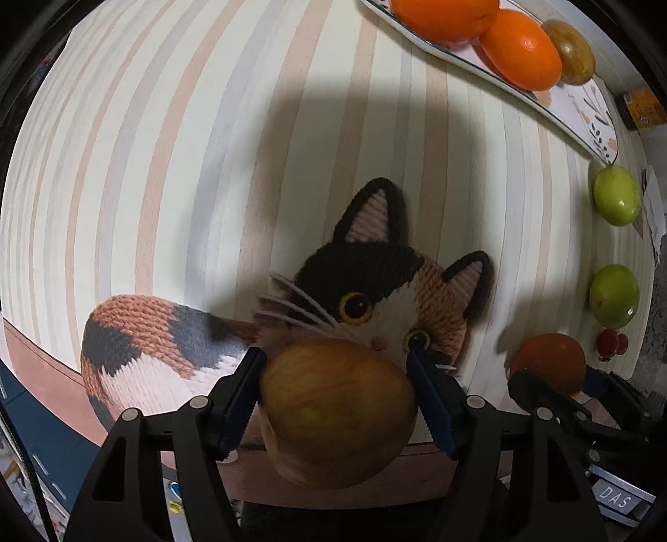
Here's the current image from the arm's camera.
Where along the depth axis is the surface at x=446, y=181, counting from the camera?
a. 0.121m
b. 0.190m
a. 0.121m

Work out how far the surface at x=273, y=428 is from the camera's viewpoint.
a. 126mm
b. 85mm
b. 85mm

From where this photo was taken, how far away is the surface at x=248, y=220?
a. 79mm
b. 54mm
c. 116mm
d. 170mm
c. 116mm

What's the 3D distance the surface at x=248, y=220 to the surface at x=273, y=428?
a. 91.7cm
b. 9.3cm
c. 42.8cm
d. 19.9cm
b. 9.3cm

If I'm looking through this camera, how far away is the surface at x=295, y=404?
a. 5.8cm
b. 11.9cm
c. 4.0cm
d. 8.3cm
d. 8.3cm

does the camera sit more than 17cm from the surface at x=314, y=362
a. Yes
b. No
b. No

